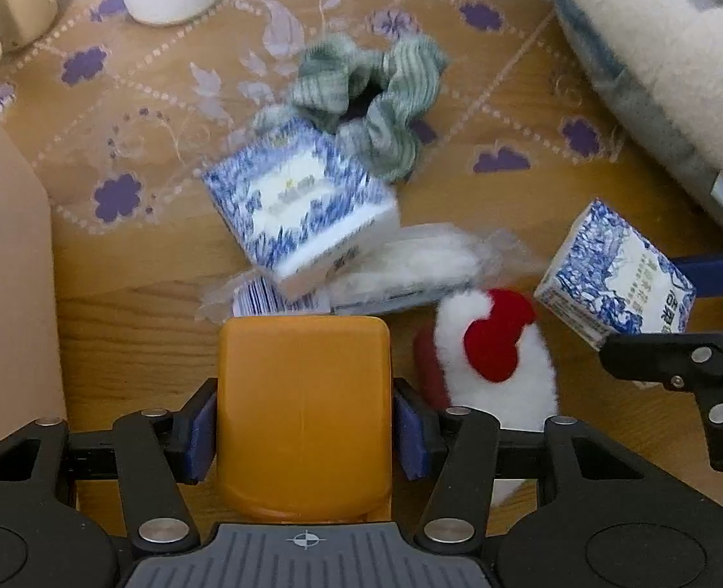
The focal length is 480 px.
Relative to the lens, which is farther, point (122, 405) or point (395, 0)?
point (395, 0)

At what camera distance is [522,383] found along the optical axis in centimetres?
14.4

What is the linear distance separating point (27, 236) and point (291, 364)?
4.75 inches

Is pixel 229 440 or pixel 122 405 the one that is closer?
pixel 229 440

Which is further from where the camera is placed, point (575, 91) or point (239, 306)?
point (575, 91)

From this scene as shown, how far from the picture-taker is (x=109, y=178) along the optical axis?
0.646 ft

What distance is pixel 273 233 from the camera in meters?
0.138

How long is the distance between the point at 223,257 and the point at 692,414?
0.784ft

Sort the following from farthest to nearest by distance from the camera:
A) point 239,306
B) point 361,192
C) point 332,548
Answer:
point 239,306, point 361,192, point 332,548

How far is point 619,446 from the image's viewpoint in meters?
0.083

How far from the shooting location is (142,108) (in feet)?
0.689

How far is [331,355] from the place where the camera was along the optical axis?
0.120 m

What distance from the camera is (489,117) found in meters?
0.229

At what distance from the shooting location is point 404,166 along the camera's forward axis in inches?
7.77

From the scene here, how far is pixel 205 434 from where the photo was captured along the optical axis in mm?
105

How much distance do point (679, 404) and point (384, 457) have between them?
17.2cm

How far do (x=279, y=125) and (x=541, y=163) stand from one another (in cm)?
13.1

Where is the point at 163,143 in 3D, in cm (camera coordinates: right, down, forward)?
(-9.3, -7.1, 20.5)

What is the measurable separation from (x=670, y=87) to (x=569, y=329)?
0.416 ft

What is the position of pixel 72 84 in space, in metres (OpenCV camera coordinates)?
(-0.158, -0.117, 0.211)

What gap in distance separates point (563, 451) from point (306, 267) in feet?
0.289

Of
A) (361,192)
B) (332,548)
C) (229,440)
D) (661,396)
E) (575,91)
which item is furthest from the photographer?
(575,91)

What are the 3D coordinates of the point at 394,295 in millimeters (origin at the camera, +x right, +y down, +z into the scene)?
(11, 1, 157)
